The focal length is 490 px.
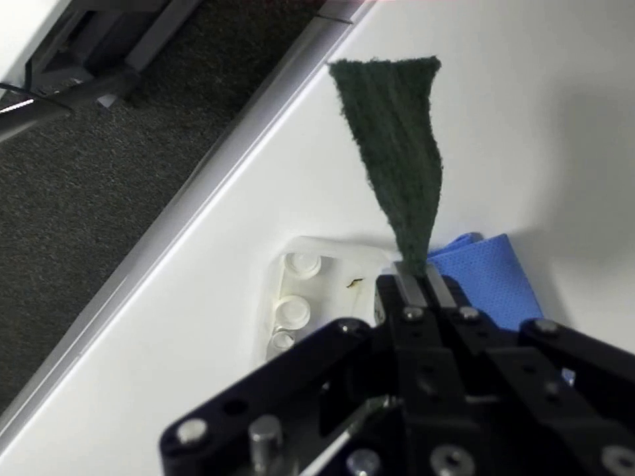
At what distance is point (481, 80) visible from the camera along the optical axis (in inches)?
13.86

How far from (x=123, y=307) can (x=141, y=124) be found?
0.967 metres

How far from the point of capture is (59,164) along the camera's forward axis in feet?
4.355

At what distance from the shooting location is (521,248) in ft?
1.362

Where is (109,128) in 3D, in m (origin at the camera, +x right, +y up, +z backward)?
(-0.544, 0.287, -1.289)

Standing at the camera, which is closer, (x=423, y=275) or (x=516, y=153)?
(x=423, y=275)

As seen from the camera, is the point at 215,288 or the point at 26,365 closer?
the point at 215,288

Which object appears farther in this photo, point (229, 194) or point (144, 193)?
point (144, 193)

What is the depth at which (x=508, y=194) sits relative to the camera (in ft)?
1.287

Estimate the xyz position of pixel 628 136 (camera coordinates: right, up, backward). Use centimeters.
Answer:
(24.5, 8.0, -37.3)

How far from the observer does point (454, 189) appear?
1.276ft

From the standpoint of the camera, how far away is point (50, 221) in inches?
55.13

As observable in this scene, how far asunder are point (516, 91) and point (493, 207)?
0.094 metres

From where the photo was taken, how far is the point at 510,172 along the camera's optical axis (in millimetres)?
384

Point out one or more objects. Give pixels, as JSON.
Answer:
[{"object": "grey towel", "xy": [401, 145]}]

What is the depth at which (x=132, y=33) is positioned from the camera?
111.1 centimetres

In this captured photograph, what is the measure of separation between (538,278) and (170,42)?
1.082 meters

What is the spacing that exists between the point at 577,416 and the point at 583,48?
34.4cm
